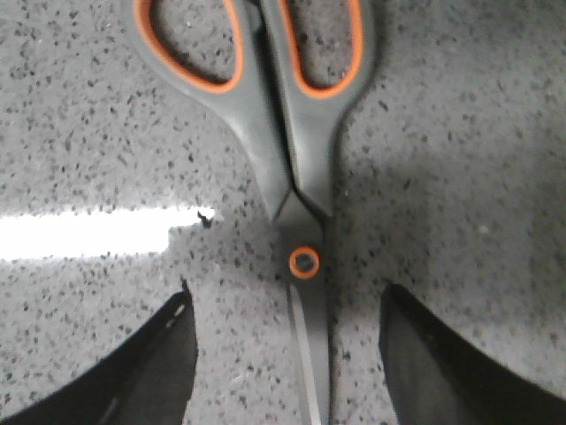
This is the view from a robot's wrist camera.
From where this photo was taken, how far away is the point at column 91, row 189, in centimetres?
about 15.7 cm

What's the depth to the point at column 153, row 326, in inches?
about 3.7 in

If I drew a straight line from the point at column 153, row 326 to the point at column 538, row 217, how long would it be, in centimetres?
about 13.6 cm

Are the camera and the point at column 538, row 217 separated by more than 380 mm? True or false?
false

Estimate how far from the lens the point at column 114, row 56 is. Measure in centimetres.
about 15.1 cm

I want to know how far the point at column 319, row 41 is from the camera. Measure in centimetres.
about 14.9 cm

